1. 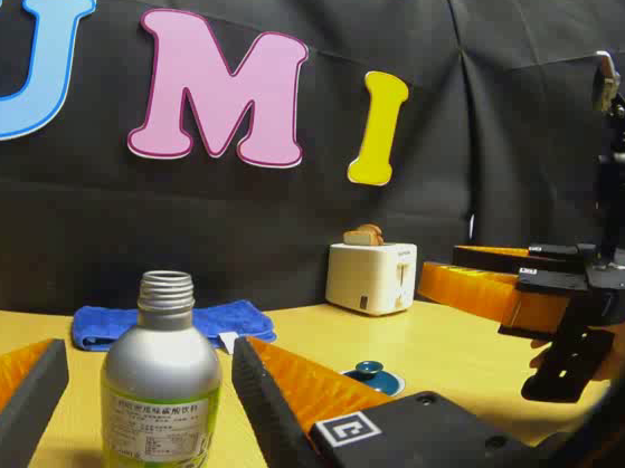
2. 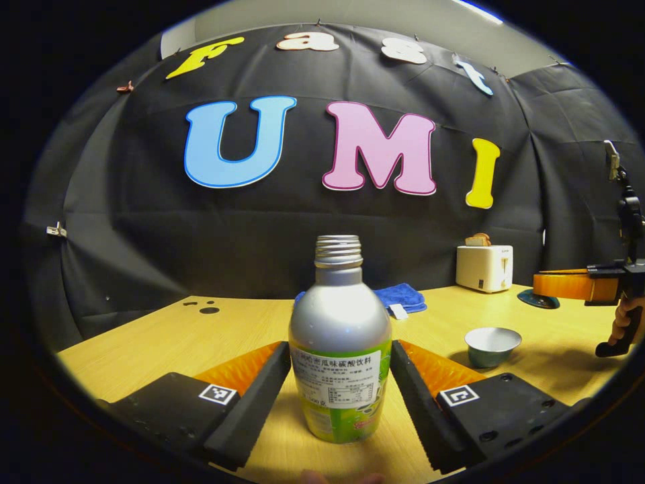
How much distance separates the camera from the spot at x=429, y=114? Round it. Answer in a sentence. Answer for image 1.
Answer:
The camera is separated from the spot at x=429, y=114 by 93 cm.
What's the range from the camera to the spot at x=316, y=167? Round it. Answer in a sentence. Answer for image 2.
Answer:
The distance from the camera to the spot at x=316, y=167 is 52 cm.
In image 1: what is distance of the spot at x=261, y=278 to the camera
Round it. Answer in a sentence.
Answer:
The estimated depth of the spot at x=261, y=278 from the camera is 71 cm.
